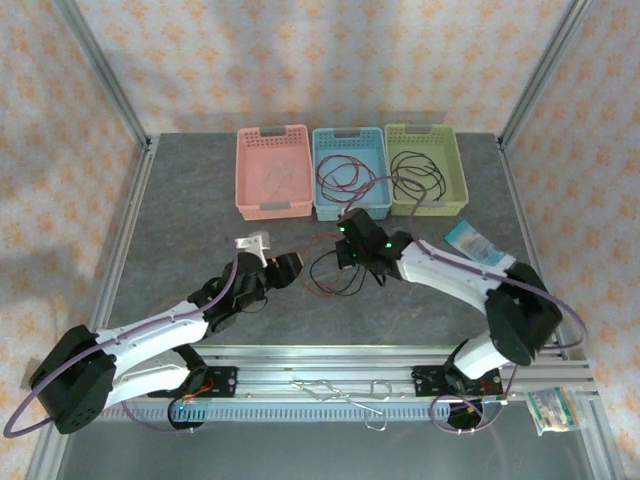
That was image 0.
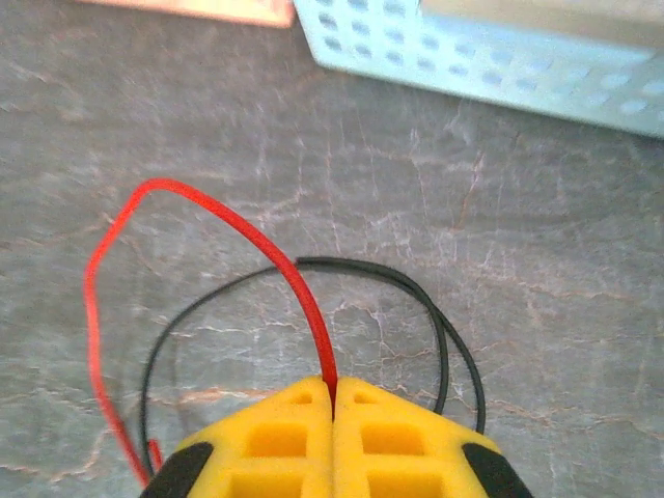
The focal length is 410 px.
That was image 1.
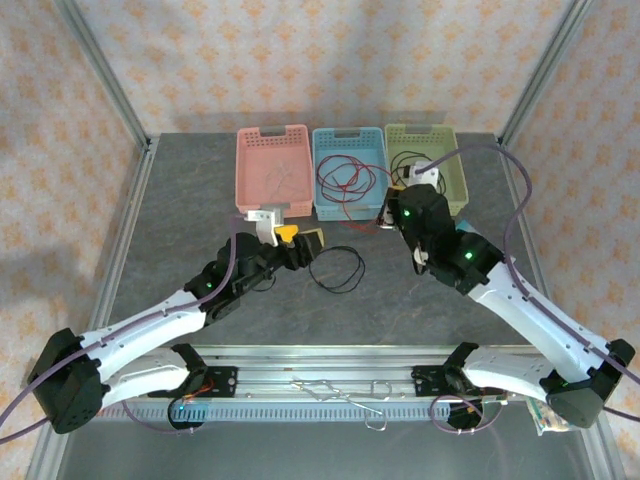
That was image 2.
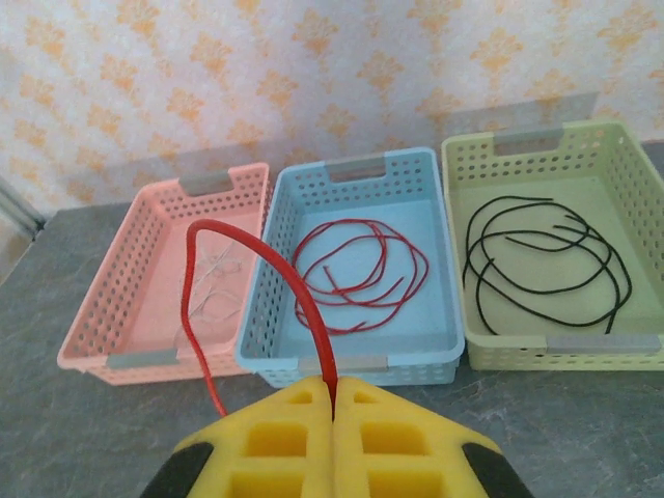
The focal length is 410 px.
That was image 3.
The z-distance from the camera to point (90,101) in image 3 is 59.7 centimeters.
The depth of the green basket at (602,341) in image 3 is 31.5 centimeters.
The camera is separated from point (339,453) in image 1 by 6.1 centimeters.
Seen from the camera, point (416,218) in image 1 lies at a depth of 19.4 centimeters.
